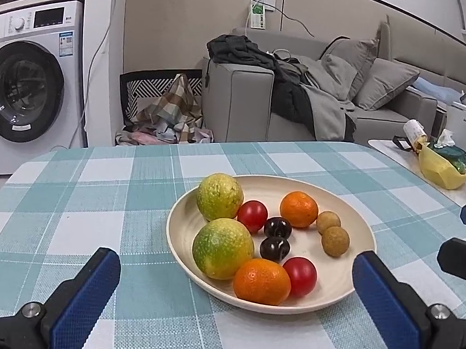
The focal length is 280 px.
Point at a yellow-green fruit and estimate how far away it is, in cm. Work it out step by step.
Pixel: (224, 244)
Edges: (199, 269), (244, 226)
Span in the image = sqrt((244 - 199)**2 + (269 - 226)**2) = 62 px
Real span ~ 5.4 cm
Depth = focal length * real span / span in the image = 280 * 5.4 / 62 = 24.4 cm
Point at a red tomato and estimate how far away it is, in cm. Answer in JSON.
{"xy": [302, 273], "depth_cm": 22.9}
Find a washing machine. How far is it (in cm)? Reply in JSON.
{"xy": [27, 51], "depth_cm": 105.0}
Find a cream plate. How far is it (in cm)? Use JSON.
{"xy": [186, 220], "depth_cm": 32.0}
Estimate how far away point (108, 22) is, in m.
1.182
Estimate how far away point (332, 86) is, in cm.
153.2
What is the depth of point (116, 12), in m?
1.303
